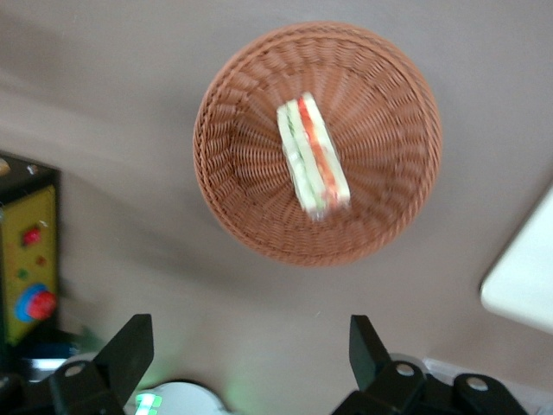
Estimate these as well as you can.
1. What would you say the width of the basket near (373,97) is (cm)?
29 cm
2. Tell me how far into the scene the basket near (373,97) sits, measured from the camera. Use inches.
16 in
